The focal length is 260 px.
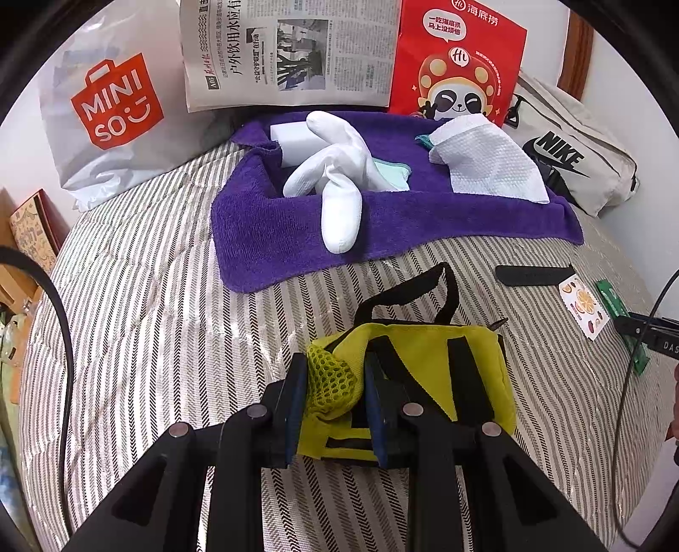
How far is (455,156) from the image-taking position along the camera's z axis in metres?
0.214

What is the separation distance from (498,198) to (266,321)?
8.13 inches

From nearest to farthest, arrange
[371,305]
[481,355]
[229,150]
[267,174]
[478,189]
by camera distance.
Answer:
[481,355] < [371,305] < [267,174] < [478,189] < [229,150]

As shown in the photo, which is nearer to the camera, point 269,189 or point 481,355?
point 481,355

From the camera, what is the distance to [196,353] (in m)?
0.128

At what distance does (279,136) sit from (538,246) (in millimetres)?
286

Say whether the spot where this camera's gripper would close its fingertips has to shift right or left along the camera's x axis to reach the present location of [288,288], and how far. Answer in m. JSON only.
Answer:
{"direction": "left", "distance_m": 0.028}

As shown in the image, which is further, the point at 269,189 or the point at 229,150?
the point at 229,150

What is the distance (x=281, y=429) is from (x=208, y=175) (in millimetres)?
269

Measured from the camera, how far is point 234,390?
0.119 meters

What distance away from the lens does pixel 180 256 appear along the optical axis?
16.9 cm

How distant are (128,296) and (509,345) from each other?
0.267m

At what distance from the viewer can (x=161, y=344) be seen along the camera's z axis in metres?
0.128

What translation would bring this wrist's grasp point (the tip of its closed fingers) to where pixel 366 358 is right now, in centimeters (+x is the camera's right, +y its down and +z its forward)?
(1.3, -0.7, -2.1)

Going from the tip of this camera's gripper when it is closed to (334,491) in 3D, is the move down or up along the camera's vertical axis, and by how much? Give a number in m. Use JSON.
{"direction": "down", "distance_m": 0.054}

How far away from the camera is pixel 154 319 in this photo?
5.39 inches

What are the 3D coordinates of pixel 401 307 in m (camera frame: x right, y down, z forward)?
(0.040, 0.008, 0.155)

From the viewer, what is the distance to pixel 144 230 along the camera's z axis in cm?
18.5

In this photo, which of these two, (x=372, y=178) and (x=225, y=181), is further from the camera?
(x=225, y=181)

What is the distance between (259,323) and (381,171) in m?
0.178

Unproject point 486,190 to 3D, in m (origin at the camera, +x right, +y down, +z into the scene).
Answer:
(0.157, -0.108, 0.223)

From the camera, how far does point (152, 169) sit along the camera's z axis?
0.751 feet

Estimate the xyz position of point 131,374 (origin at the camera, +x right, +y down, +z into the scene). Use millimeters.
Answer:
(-121, 47, 114)

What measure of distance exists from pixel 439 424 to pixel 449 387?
5.0cm

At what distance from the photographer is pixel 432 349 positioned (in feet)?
0.407

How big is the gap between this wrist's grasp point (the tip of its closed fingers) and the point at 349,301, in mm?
40

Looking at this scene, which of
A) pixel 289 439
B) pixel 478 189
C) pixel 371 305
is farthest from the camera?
pixel 478 189
